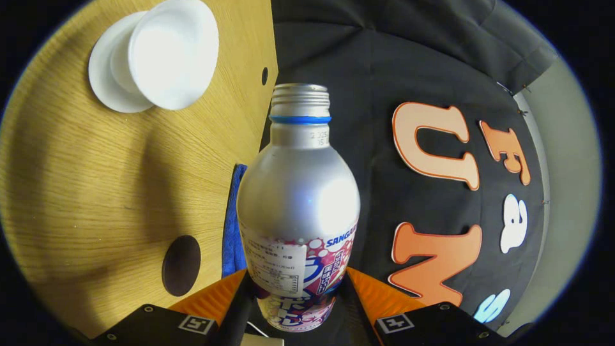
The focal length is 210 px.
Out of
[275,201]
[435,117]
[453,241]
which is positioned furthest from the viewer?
[435,117]

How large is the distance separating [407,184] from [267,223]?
1.479 feet

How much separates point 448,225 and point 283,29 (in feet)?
2.54

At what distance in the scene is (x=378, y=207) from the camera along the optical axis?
43.8 centimetres

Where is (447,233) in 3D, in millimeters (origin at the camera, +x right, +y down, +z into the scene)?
(352, 165, 405)

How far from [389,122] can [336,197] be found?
487mm

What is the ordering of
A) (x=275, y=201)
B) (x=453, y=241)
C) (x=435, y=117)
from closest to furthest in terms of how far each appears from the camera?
(x=275, y=201) → (x=453, y=241) → (x=435, y=117)

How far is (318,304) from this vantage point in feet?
0.33

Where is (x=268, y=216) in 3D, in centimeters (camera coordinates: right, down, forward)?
(-1.5, 1.9, 7.6)

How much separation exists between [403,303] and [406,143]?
476mm

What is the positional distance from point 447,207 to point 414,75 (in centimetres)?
45.5

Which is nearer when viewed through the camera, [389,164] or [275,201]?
[275,201]

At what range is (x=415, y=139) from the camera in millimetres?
484

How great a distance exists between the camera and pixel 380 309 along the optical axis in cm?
7.6

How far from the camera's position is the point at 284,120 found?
0.08 m

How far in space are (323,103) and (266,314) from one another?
0.15 meters

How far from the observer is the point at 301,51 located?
0.48 m

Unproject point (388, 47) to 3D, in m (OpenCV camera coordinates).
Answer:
(0.264, -0.453, 0.501)

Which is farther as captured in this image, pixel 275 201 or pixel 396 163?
pixel 396 163

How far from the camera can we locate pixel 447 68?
0.51m

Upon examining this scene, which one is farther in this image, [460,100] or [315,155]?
[460,100]

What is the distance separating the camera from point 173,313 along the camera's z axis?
55mm

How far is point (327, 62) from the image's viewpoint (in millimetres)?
480
